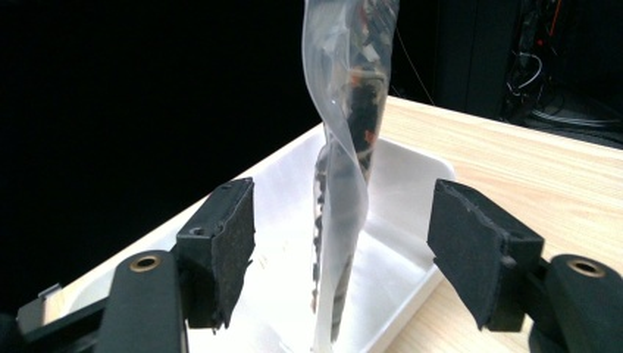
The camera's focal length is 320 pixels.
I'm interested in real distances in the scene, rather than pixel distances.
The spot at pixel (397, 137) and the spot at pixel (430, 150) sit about 2.0 inches from each other.
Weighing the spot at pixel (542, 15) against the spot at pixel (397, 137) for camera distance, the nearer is the spot at pixel (397, 137).
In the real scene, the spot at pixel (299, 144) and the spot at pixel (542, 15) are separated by 63.2 inches, point to point.
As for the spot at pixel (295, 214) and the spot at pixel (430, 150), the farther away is the spot at pixel (430, 150).
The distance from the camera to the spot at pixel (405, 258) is 10.7 inches.
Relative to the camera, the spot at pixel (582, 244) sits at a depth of 9.7 inches.
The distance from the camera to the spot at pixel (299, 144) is 11.4 inches.
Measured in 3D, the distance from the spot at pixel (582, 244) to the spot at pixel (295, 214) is 9.2 inches.
